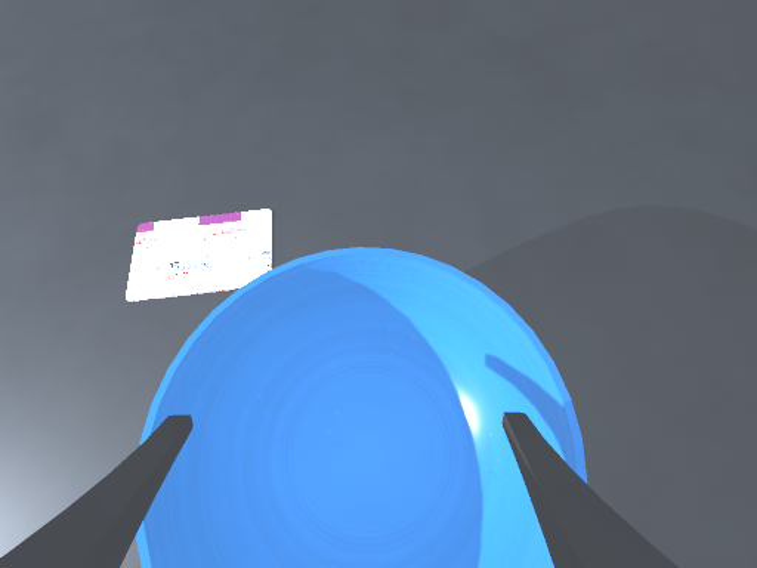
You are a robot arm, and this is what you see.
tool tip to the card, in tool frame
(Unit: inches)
Left by 3.8 in, up by 0.6 in and forward by 5.1 in
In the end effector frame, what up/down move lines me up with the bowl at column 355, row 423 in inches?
Down by 1.8 in
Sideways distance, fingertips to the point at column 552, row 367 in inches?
Right by 2.9 in
